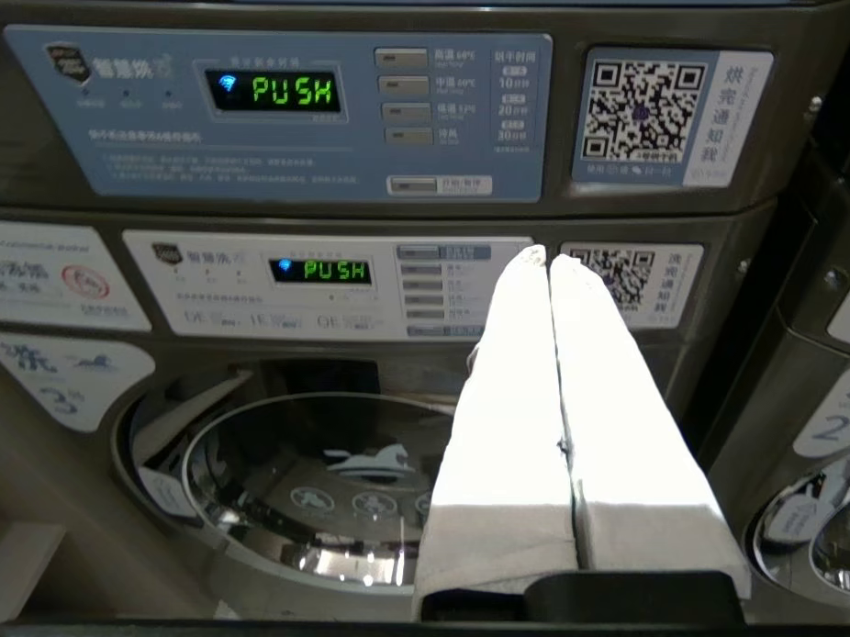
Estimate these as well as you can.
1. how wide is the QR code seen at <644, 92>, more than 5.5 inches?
No.
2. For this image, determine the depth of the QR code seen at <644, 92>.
13.0 inches.
